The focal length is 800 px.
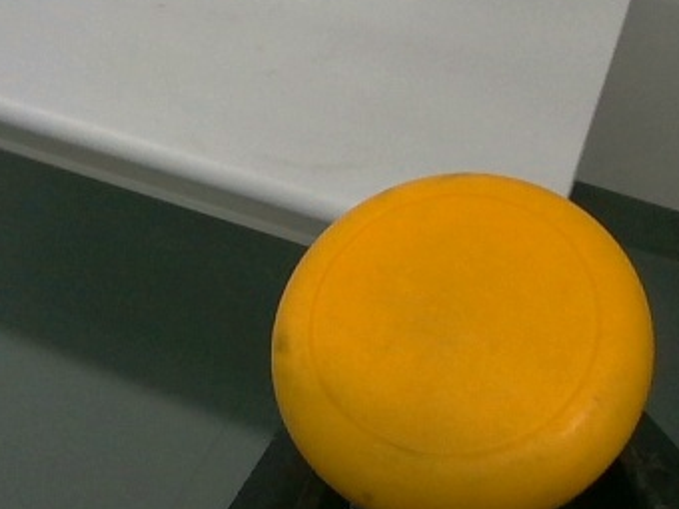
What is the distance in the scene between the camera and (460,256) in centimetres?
7.8

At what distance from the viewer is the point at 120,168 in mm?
536

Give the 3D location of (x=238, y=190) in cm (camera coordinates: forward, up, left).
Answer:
(49.6, 4.0, 6.2)

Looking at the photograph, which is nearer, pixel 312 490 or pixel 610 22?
pixel 312 490

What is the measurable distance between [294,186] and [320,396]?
1.370 feet

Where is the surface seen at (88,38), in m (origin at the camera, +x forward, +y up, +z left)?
(0.594, 0.160, 0.186)

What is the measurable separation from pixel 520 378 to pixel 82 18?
0.614m

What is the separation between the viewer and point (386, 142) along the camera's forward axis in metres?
0.516

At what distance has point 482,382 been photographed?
7.0 centimetres

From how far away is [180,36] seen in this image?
0.598m

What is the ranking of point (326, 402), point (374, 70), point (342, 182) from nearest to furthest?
1. point (326, 402)
2. point (342, 182)
3. point (374, 70)

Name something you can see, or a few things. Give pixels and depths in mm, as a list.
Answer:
- yellow button (464, 350): 72 mm

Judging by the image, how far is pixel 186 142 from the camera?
1.685ft

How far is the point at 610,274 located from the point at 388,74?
51.0 cm

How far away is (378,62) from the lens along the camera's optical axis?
579mm

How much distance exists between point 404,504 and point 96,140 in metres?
0.492

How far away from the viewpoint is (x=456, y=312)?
0.244ft

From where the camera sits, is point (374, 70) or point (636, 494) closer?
point (636, 494)
